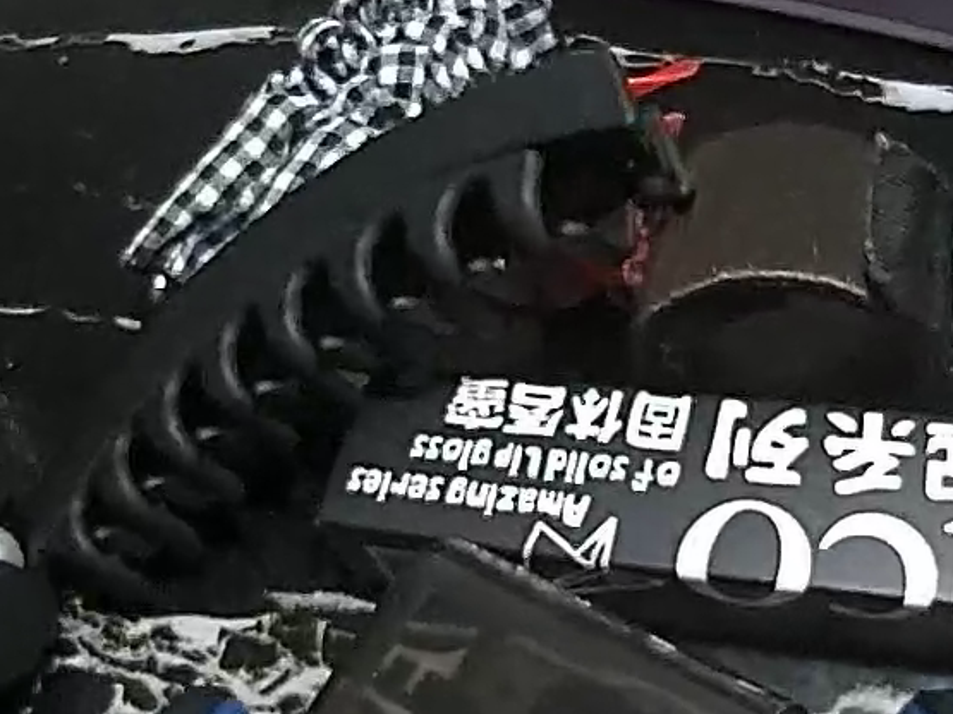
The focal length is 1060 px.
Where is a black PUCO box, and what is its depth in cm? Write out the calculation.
Location: (874, 534)
Endpoints: (780, 646), (802, 406)
Apparent size = √((802 - 780)² + (646 - 406)²) = 241 px
Physical size ≈ 2.9 cm
Distance = focal length × physical size / apparent size = 1060 × 2.9 / 241 = 12.8 cm
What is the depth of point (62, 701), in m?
0.150
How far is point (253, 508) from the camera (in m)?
0.160
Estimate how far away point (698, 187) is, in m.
0.123
